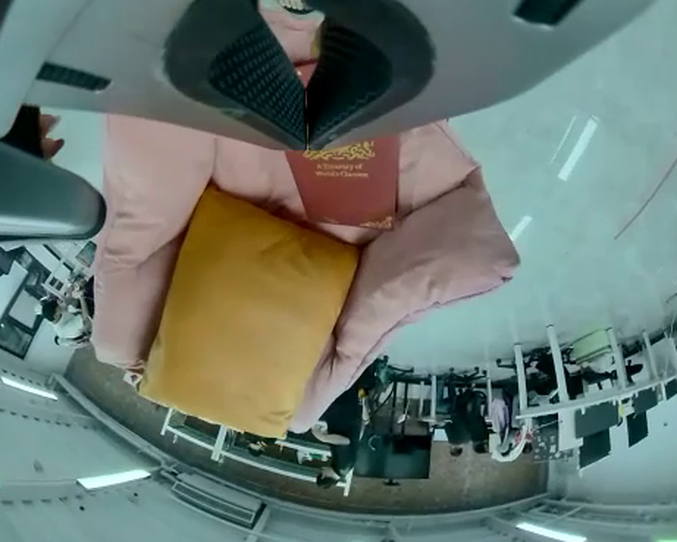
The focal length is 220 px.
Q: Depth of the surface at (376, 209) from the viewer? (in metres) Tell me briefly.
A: Somewhere near 0.366 metres.
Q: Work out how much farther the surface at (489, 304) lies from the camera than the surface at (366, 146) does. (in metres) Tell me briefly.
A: Roughly 1.228 metres.
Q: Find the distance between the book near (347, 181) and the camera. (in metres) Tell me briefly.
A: 0.331 metres or so.
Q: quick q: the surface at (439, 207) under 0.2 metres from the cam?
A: no
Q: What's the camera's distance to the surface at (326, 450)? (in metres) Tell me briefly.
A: Roughly 2.913 metres.
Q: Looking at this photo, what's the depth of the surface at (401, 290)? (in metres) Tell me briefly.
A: Roughly 0.380 metres from the viewpoint.
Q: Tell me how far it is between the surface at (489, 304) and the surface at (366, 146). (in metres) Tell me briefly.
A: ~1.687 metres
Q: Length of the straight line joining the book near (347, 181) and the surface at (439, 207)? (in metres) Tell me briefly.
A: 0.154 metres or so.
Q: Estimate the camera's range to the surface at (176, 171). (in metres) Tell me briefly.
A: Roughly 0.270 metres from the viewpoint.
